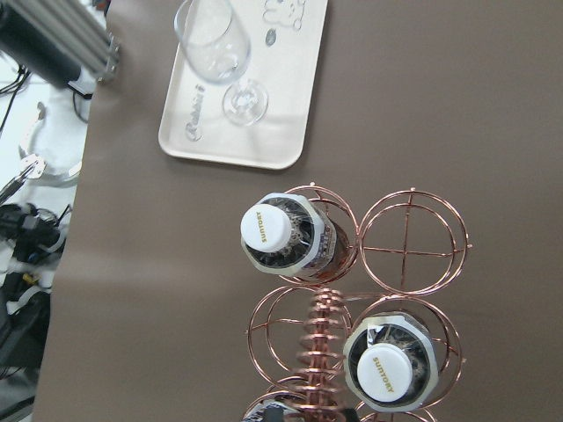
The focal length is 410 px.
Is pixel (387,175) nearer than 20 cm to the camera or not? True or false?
false
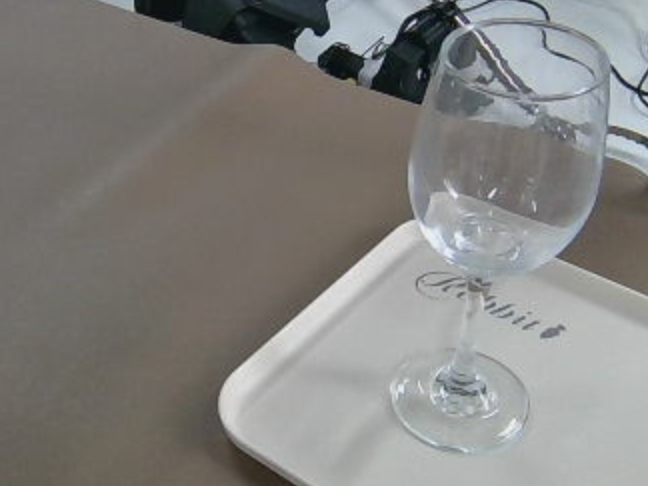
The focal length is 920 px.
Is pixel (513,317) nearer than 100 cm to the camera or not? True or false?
true
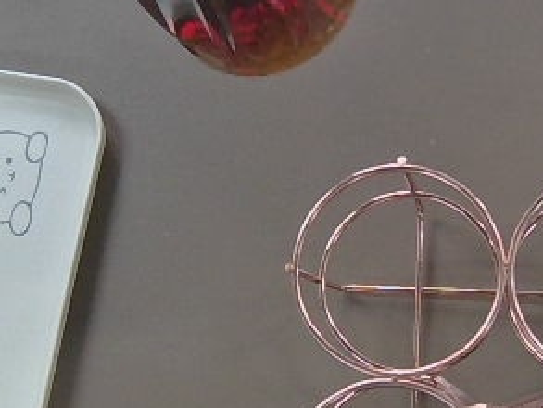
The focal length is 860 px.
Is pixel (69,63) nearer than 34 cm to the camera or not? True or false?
false
